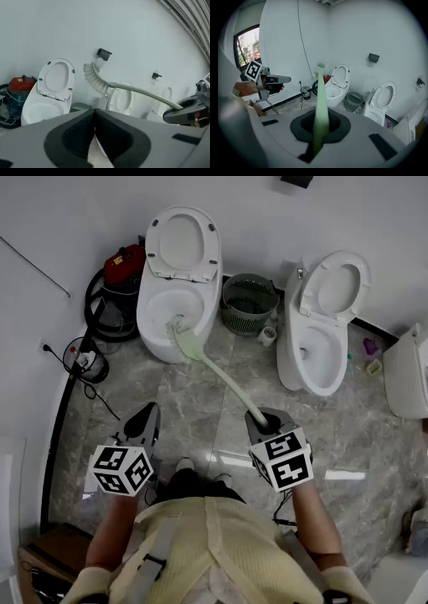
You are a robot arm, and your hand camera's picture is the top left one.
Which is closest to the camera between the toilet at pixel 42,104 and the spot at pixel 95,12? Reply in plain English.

Out of the toilet at pixel 42,104 and the spot at pixel 95,12, closest to the camera is the toilet at pixel 42,104.

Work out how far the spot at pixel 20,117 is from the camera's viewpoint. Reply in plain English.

The range from the camera to the spot at pixel 20,117 is 29.5 in.

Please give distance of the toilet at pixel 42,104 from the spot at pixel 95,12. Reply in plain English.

The estimated distance from the spot at pixel 95,12 to the toilet at pixel 42,104 is 53.7 in.

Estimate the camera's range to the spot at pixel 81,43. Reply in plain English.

Looking through the camera, the spot at pixel 81,43 is about 42.5 in away.

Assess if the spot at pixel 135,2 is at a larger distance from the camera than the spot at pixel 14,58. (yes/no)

Yes.

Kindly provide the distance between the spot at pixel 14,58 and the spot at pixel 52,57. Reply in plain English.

The real-world distance between the spot at pixel 14,58 and the spot at pixel 52,57 is approximately 21.0 in.

